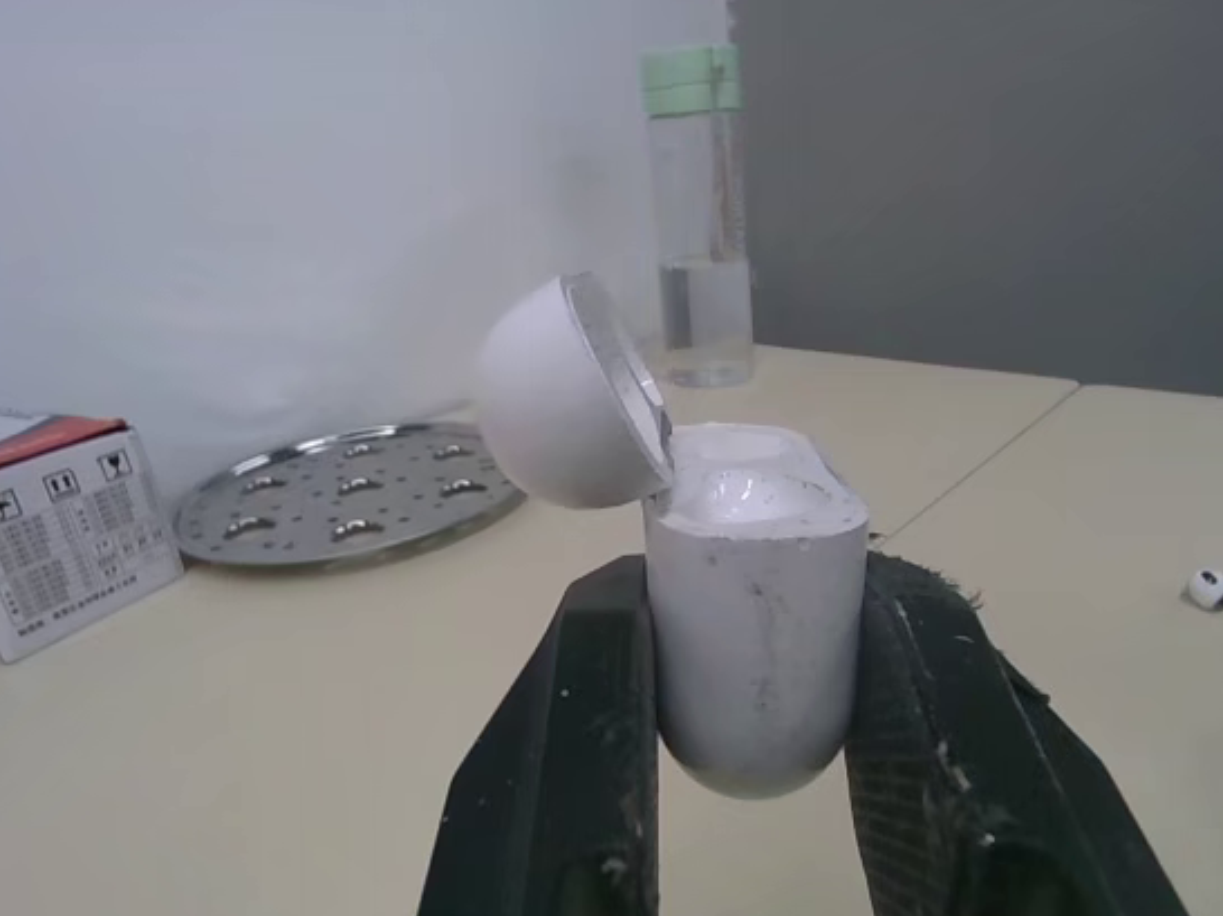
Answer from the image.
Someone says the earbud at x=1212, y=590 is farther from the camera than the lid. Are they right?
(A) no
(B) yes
(B)
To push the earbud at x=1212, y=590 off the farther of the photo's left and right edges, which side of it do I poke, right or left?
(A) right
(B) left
(A)
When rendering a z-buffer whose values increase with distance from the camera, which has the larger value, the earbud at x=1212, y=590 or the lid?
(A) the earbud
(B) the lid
(A)
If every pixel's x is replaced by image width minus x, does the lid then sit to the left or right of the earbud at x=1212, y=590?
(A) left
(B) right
(B)
